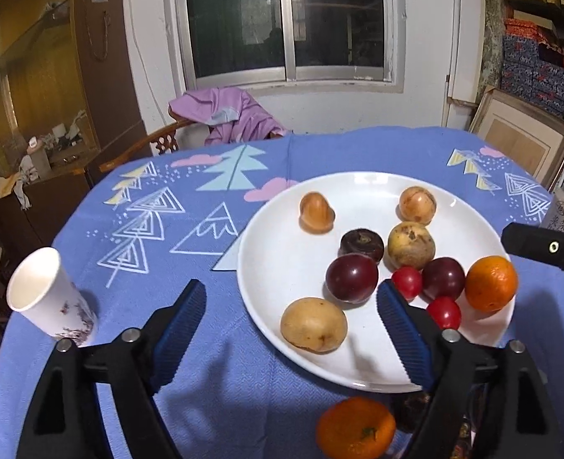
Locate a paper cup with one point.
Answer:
(45,298)

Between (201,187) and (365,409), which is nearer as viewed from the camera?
(365,409)

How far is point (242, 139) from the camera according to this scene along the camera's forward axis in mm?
920

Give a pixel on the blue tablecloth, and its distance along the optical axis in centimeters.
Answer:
(200, 398), 15.3 centimeters

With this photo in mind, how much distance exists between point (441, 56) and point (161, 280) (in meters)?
1.528

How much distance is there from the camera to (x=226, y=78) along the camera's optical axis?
3.871 ft

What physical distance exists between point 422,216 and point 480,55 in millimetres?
1467

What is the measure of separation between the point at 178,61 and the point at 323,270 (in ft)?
4.387

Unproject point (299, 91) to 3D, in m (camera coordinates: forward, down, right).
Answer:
(1.140, -0.680, 0.084)

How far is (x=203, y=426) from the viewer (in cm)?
13.6

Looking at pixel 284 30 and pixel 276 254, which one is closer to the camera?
pixel 276 254

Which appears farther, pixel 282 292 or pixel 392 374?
pixel 282 292

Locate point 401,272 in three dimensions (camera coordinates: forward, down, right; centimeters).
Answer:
(19.0, 3.6, 9.6)

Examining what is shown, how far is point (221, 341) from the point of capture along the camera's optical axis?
0.622 feet

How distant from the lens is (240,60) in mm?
1134

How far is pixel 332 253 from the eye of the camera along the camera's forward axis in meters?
0.246

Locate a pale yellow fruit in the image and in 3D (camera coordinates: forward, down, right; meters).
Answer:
(314, 323), at (0.150, 0.058, 0.019)

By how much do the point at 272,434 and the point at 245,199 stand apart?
26.9cm

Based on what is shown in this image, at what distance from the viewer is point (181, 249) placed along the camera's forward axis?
0.275m

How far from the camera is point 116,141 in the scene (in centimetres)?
90.1
